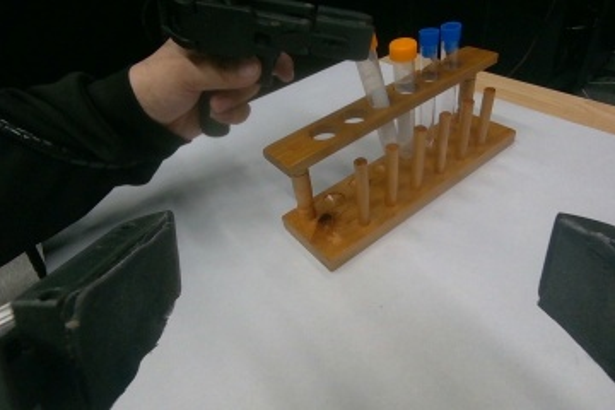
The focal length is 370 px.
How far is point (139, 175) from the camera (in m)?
0.33
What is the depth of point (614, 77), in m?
1.64
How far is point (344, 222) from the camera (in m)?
0.30
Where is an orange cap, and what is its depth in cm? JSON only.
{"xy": [402, 46], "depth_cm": 28.0}
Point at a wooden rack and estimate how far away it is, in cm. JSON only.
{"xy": [342, 217], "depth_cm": 30.7}
